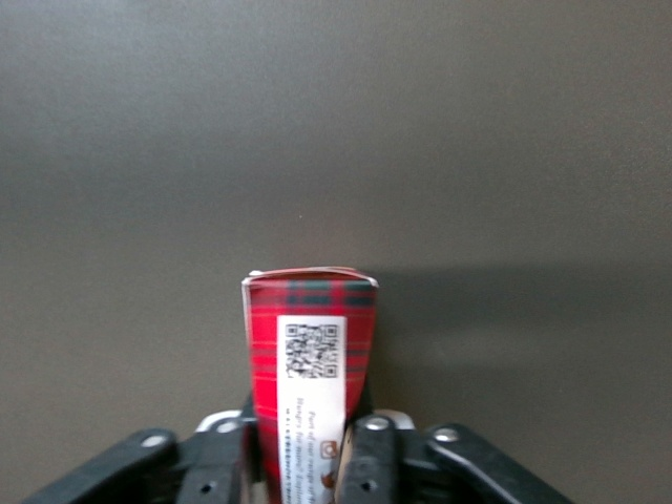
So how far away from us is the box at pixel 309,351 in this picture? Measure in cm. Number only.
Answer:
12.0
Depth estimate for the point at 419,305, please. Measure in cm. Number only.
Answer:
22.0
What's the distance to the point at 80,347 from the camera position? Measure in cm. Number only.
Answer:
22.5
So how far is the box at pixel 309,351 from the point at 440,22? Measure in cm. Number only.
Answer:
20.1
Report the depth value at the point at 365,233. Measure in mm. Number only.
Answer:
222
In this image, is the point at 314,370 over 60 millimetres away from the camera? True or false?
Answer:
true
